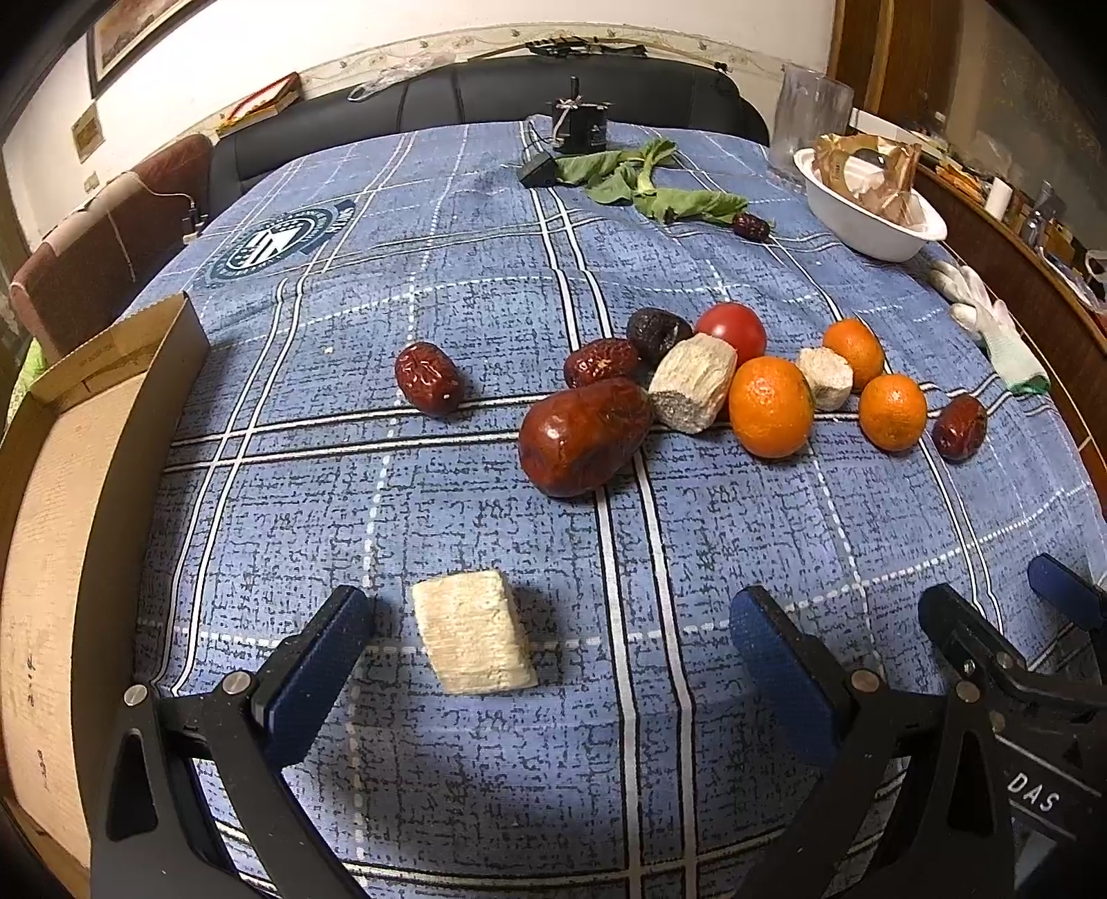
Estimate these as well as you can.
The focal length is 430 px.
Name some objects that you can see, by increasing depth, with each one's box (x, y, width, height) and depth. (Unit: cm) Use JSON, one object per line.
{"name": "beige rectangular block", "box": [412, 570, 125, 124], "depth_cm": 8.5}
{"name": "large brown date", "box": [518, 378, 134, 120], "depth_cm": 11.7}
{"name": "small orange", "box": [729, 356, 85, 103], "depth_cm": 12.2}
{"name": "small orange", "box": [859, 374, 68, 78], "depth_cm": 12.6}
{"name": "beige rectangular block", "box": [648, 333, 89, 101], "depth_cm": 13.0}
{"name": "large brown date", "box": [394, 342, 69, 75], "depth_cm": 14.1}
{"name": "dried red date", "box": [563, 338, 76, 50], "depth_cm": 14.4}
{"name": "red tomato", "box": [695, 302, 72, 64], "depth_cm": 14.6}
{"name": "small orange", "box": [823, 318, 62, 75], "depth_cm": 14.8}
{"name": "white plastic bowl", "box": [794, 148, 153, 114], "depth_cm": 22.6}
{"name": "green leafy vegetable", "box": [556, 137, 192, 88], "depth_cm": 27.2}
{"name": "black electric motor", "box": [550, 76, 60, 79], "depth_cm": 32.5}

